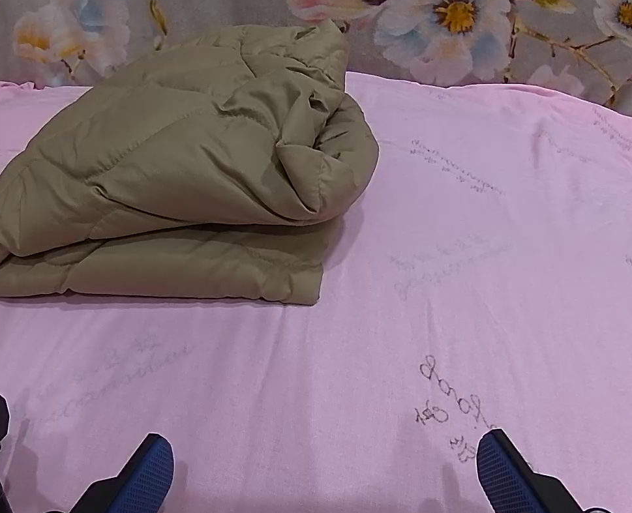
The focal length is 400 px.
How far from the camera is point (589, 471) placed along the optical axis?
0.402 feet

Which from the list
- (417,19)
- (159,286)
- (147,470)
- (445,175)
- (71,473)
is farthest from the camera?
(417,19)

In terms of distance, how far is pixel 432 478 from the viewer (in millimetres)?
129

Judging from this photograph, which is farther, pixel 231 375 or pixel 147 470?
pixel 231 375

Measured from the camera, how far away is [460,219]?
28.9cm

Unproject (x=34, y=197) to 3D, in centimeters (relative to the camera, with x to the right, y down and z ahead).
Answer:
(-16.1, -4.2, 19.1)

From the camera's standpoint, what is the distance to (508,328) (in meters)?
0.19

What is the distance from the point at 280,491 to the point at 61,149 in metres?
0.22

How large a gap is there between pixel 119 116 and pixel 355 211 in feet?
0.56

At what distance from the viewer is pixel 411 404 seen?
15.7cm

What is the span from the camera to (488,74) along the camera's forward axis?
594 millimetres

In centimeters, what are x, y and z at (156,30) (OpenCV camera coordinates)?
(-26.5, -39.3, 56.8)

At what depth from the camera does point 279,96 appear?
0.22 meters

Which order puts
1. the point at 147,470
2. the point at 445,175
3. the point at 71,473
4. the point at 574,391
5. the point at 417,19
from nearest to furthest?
the point at 147,470 < the point at 71,473 < the point at 574,391 < the point at 445,175 < the point at 417,19

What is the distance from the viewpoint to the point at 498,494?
0.09 meters

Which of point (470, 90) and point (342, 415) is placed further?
point (470, 90)

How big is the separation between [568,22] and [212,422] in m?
0.72

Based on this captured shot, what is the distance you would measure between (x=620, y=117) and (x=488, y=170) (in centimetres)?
43.9

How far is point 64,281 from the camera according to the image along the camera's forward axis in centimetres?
19.3

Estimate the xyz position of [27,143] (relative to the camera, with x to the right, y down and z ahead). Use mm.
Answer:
(-391, -175, 436)

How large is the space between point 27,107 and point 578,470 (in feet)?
2.53

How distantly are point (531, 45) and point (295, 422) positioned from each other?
0.68 metres

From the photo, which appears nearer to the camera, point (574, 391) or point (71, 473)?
point (71, 473)
